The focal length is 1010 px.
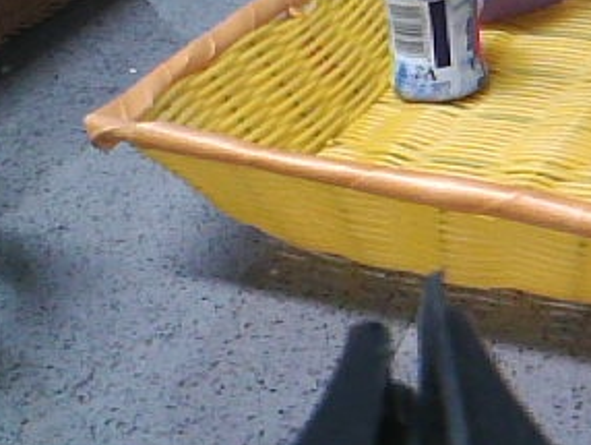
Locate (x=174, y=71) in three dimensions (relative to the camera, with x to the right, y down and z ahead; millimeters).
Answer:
(-48, -60, 407)

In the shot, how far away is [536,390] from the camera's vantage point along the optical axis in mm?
337

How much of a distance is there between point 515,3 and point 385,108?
11.1 centimetres

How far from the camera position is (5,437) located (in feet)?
1.162

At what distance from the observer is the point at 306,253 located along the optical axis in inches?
16.24

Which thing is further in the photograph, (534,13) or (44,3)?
(44,3)

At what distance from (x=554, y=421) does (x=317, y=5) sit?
24.8 centimetres

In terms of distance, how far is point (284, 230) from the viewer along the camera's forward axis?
15.23 inches

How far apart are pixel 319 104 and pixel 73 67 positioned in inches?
7.06

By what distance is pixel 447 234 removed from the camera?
0.335 metres

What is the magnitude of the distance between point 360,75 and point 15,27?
23.0 cm

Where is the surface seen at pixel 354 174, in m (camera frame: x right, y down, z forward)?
(0.019, -0.015, 0.326)

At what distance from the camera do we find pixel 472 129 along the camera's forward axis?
0.461m

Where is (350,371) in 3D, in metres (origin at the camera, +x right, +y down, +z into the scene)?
(0.005, 0.014, 0.100)

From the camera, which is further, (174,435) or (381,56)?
(381,56)

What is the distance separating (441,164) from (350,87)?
7.3cm

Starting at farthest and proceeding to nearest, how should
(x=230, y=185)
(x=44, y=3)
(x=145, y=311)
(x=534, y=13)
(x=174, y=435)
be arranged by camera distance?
1. (x=44, y=3)
2. (x=534, y=13)
3. (x=145, y=311)
4. (x=230, y=185)
5. (x=174, y=435)

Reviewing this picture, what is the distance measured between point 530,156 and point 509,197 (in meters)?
0.138

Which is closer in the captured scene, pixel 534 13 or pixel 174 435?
pixel 174 435

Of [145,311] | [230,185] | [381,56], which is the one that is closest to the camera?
[230,185]

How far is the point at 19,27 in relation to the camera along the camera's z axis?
0.612 m

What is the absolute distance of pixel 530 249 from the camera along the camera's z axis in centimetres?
32.5

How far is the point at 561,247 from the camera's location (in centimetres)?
31.5
